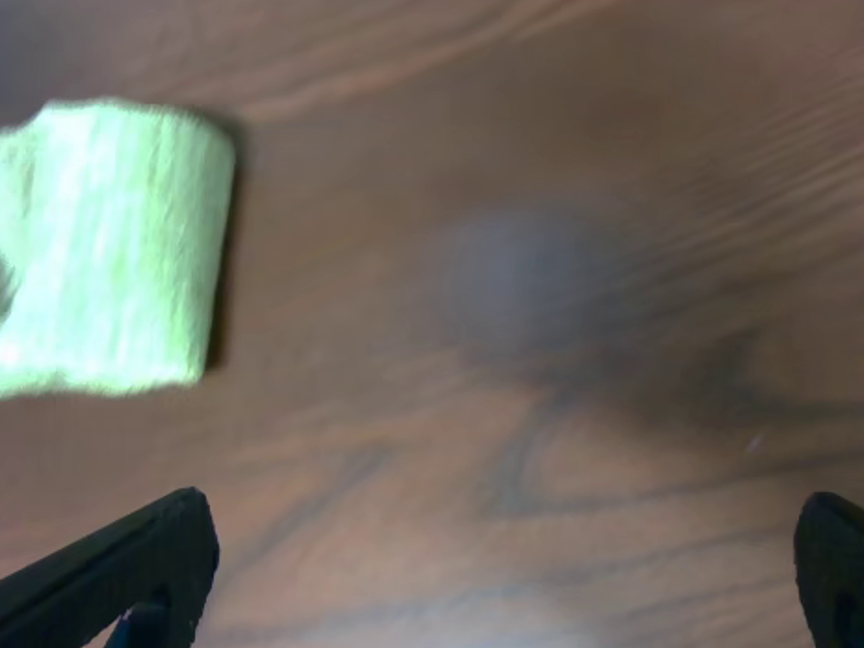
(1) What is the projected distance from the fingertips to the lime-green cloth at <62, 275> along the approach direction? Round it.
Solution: 0.18 m
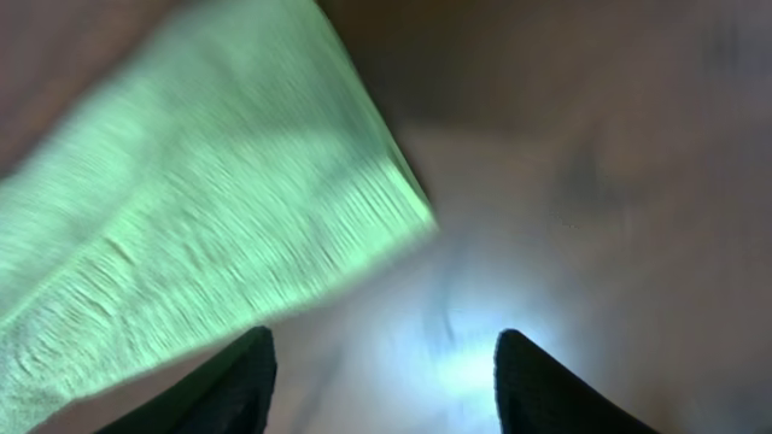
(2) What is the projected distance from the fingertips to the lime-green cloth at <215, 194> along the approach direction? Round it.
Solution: 0.11 m
